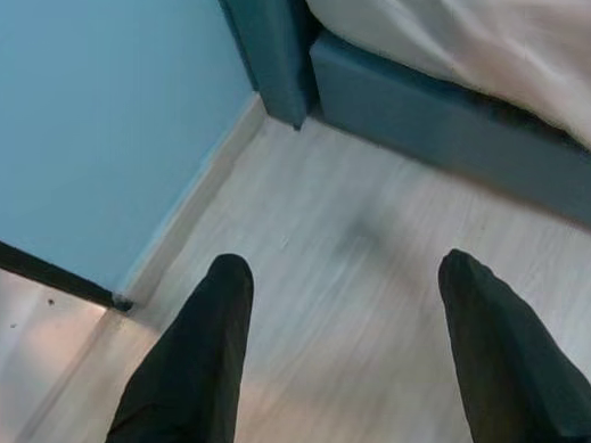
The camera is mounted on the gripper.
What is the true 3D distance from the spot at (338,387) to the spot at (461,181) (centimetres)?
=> 39.3 centimetres
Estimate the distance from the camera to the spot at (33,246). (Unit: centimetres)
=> 54.6 centimetres
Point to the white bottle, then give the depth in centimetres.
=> No white bottle in view, so I can't say.
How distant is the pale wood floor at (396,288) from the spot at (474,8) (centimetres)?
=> 42.7 centimetres
